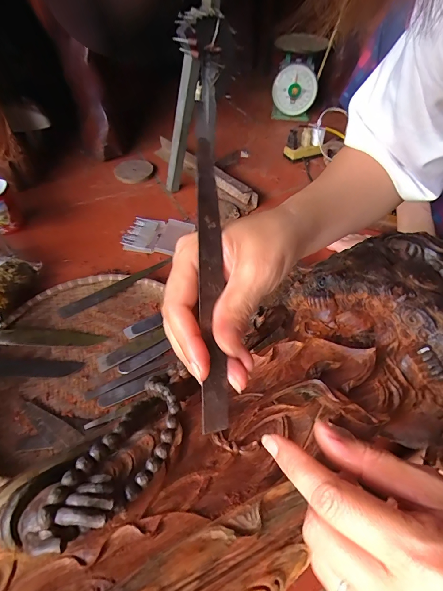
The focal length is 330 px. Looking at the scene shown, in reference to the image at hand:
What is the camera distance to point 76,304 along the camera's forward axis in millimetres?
568

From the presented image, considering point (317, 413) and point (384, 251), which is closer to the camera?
point (317, 413)

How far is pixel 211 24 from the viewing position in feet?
1.854

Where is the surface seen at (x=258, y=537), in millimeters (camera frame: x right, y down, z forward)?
(20, 133, 179)

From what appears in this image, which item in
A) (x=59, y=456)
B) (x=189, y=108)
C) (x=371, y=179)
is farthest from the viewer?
(x=189, y=108)

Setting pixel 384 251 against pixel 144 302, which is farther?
pixel 144 302

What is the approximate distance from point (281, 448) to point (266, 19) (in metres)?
1.361

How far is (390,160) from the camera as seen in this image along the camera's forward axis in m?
0.311

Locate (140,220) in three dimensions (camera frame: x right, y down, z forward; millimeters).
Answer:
(-175, -163, 706)

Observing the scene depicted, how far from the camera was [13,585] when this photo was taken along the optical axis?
0.161 metres

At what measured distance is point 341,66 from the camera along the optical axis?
0.953m

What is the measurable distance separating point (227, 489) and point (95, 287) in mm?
471

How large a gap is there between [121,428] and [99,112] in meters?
0.893

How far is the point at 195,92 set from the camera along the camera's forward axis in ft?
2.183

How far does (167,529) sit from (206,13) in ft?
2.374

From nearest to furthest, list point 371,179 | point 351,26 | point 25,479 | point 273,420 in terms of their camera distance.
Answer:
point 25,479, point 273,420, point 371,179, point 351,26

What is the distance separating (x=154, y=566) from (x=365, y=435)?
17.1 cm

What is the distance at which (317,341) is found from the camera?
0.305m

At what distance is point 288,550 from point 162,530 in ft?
0.239

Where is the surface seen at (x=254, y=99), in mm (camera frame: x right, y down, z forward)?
(112, -658, 1094)

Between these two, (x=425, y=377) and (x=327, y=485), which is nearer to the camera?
(x=327, y=485)

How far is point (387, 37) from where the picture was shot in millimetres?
448

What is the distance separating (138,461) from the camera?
0.690 ft
